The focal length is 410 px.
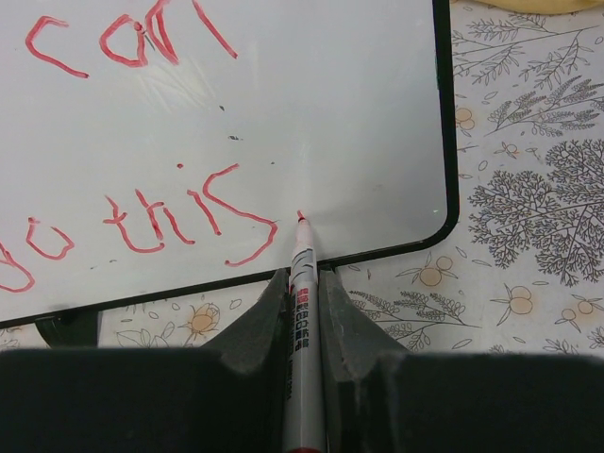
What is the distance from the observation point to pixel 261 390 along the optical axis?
0.057m

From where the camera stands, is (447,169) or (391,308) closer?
(447,169)

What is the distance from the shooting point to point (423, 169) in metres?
0.176

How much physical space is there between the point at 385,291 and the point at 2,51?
204mm

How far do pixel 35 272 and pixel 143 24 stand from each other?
0.152m

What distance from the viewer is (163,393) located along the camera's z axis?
0.032 metres

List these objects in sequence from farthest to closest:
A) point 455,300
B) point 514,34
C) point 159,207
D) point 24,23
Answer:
point 514,34 → point 455,300 → point 159,207 → point 24,23

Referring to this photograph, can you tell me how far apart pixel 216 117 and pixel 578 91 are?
218 millimetres

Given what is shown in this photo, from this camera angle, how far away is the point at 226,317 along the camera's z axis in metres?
0.243

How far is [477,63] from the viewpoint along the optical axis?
26.4 cm

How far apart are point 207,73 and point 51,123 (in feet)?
0.239

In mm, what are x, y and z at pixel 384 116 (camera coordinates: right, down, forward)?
(33, -44, 163)

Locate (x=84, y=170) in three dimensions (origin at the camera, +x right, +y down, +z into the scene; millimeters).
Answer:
(-98, -25, 185)

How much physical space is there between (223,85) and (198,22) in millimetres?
23

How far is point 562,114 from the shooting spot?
23.9cm

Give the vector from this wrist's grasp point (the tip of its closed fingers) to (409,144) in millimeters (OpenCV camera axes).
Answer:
(42, -54, 20)

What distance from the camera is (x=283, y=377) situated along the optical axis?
0.097 meters

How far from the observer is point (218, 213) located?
0.195 m

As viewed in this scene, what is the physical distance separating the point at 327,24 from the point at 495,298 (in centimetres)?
16.0

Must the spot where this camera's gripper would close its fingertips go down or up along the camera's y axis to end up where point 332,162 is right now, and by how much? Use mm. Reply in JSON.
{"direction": "up", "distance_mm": 47}

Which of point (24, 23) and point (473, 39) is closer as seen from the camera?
point (24, 23)

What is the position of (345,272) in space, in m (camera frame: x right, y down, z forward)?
(0.025, 0.027, 0.236)

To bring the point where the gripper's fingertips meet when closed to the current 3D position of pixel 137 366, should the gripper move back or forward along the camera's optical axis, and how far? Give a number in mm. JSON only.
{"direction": "back", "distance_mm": 116}

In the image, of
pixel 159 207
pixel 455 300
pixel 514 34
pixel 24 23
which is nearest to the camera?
pixel 24 23

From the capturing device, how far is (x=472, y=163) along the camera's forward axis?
24.2 cm

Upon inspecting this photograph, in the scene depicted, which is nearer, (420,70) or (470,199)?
(420,70)

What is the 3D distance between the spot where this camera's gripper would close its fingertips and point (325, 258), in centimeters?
6.0
